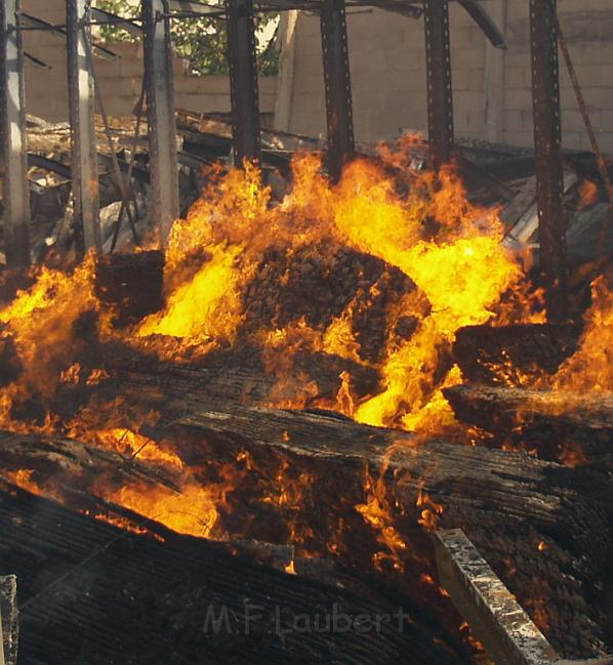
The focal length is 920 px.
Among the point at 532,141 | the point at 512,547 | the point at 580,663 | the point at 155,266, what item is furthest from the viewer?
the point at 532,141

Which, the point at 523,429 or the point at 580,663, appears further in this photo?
the point at 523,429

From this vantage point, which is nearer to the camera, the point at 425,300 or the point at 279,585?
the point at 279,585

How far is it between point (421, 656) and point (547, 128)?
5.82 metres

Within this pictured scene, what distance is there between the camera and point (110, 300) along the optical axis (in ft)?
31.9

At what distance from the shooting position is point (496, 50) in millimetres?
14875

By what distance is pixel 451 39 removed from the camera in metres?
15.1

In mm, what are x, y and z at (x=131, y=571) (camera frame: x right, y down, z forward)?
(-930, 1271, 4883)

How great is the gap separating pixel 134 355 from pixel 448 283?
9.95 feet

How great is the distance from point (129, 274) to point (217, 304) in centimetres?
158

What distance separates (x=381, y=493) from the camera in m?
5.01

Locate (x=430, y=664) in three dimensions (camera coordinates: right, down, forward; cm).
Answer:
(57, 155, 427)

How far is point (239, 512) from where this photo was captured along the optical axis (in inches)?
229

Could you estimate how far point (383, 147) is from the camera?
507 inches

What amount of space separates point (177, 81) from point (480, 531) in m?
13.9

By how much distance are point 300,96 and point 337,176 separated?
614cm

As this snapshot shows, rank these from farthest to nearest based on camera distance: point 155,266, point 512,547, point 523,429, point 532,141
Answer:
point 532,141 → point 155,266 → point 523,429 → point 512,547

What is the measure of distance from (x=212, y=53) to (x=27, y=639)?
51.3 feet

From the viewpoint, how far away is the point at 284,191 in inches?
526

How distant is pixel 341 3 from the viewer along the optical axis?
10.4 metres

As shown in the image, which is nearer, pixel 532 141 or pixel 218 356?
pixel 218 356

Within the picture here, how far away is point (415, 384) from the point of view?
7.51 meters

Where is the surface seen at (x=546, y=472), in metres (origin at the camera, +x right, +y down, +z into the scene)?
(1.29, 0.76, 4.93)
